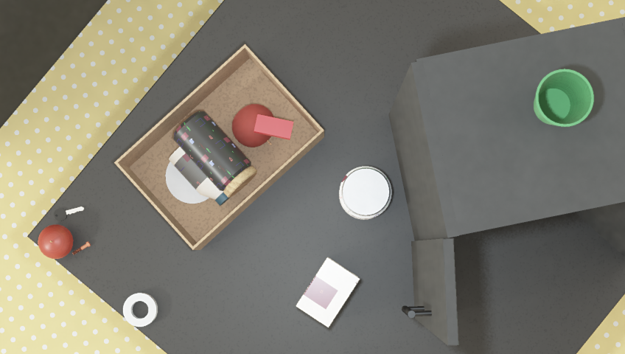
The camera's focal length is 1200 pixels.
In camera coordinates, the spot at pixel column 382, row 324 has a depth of 213 centimetres.
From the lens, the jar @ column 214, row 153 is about 203 centimetres away.
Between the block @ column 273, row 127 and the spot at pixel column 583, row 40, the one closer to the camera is the spot at pixel column 583, row 40.
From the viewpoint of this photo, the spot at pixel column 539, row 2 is 280 centimetres away.
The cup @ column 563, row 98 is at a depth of 154 centimetres.
